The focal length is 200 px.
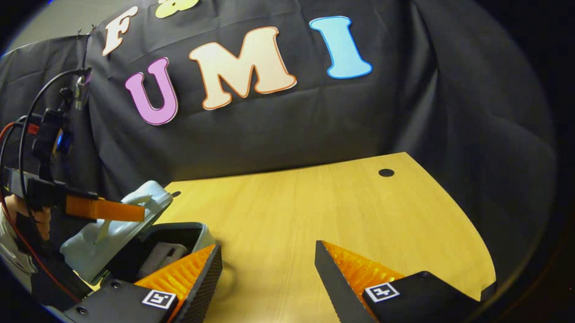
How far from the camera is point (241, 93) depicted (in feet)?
2.388

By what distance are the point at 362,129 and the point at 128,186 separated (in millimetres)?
1339

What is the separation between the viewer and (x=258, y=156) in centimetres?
84.3

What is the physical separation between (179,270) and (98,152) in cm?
128.5

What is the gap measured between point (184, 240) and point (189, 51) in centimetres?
82.5

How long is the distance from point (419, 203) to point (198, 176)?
0.935 meters

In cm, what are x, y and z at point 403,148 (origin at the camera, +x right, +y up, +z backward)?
(57.0, 7.4, -83.4)

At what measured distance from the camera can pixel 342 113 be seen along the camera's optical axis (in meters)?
0.769

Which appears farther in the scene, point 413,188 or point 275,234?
point 413,188

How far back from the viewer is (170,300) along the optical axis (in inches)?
2.16

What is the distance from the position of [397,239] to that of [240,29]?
0.978 metres

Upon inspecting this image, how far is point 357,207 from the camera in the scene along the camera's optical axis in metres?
0.547

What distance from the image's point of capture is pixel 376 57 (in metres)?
0.656

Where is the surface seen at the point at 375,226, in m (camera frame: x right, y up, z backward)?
(0.239, -0.192, -0.458)

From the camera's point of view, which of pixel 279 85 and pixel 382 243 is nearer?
pixel 382 243

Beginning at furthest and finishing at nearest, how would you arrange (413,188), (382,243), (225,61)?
(225,61)
(413,188)
(382,243)

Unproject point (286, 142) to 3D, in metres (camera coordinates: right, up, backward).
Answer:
(-0.002, 0.090, -0.819)

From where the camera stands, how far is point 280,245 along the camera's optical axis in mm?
451

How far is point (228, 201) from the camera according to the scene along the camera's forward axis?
0.692 m

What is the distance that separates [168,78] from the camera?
66.9cm

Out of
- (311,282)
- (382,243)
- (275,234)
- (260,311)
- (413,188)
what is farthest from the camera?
(413,188)

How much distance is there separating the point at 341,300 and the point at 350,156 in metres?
0.819
